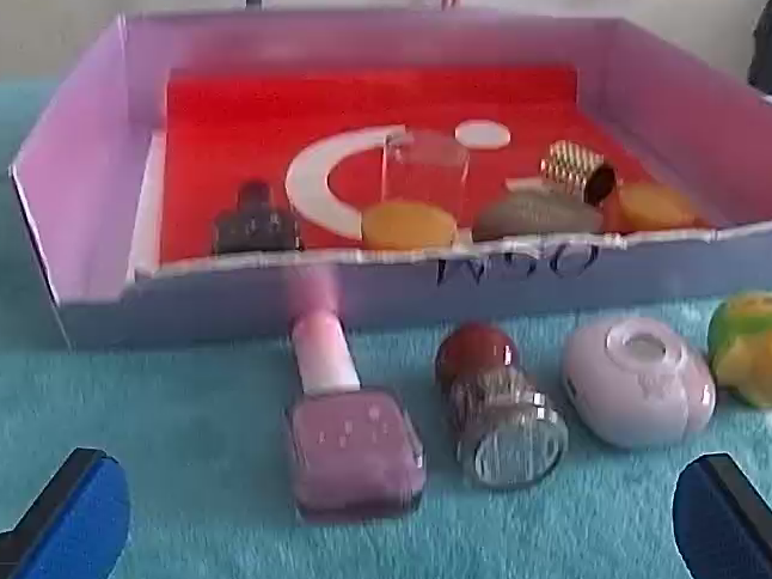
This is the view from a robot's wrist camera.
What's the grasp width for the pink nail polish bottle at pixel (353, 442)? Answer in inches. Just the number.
1.2
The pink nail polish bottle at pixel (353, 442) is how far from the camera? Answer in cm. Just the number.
18.7
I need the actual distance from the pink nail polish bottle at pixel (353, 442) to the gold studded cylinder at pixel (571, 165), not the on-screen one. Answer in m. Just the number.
0.200
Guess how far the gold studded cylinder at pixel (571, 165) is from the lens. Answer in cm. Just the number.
33.9
